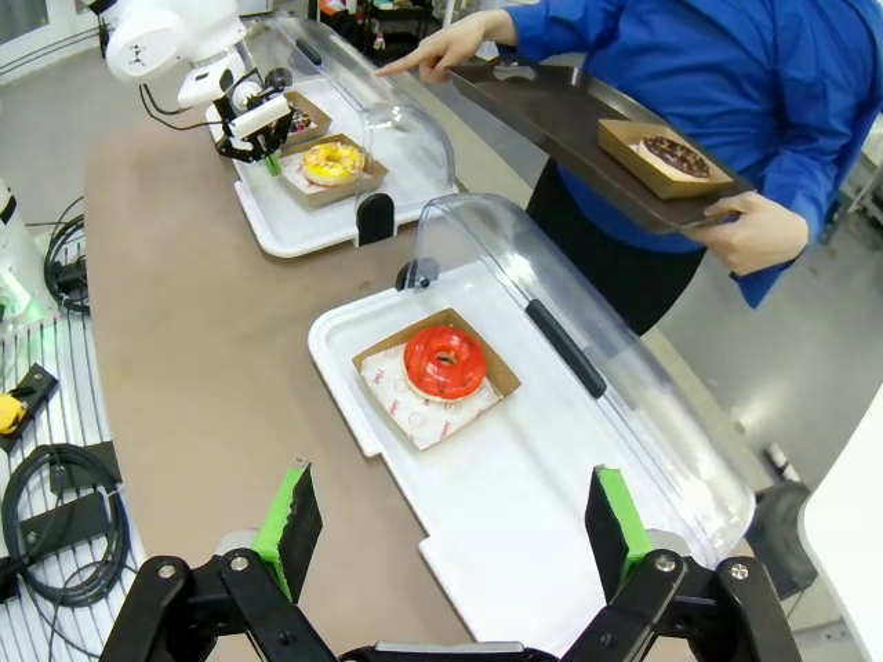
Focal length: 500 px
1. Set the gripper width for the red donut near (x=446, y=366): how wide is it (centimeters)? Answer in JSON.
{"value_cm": 8.8}
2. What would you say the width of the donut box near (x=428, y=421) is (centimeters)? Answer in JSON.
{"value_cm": 13.7}
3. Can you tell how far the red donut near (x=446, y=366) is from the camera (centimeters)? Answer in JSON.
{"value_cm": 53.9}
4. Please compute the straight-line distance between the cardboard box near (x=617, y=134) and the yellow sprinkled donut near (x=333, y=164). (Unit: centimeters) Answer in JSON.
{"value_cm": 41.6}
